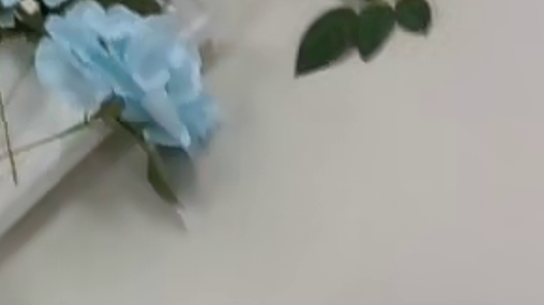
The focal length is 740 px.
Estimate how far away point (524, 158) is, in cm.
50.3
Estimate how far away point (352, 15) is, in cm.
63.7
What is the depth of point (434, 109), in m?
0.56
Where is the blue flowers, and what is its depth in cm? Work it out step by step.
Position in the image: (114, 66)
Opposite edges: (47, 19), (215, 113)
Apparent span = sqrt((215 - 47)^2 + (113 - 19)^2) = 193 px
Real span ≈ 16.2 cm
Distance = focal length * real span / apparent span = 740 * 16.2 / 193 = 62.1 cm
